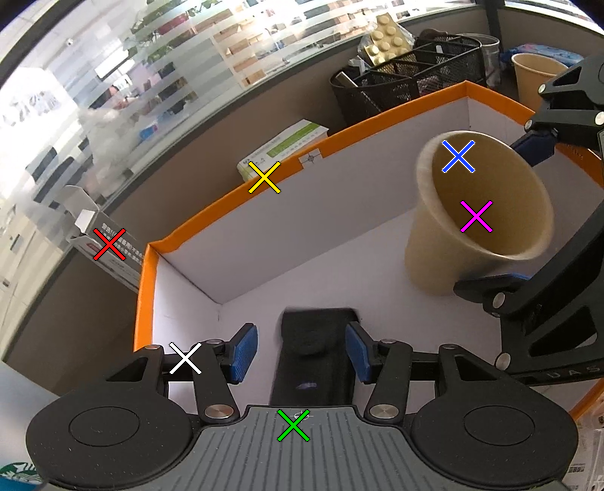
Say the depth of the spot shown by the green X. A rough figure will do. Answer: 52 mm
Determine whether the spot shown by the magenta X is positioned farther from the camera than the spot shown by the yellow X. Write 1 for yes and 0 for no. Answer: 0
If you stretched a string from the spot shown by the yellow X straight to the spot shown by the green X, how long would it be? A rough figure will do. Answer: 160 mm
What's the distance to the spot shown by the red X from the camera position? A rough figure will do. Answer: 198 mm
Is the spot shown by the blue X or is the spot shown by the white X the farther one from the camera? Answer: The spot shown by the blue X
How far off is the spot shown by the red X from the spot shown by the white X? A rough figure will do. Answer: 169 mm
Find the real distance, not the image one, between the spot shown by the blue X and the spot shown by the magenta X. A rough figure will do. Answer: 43 mm
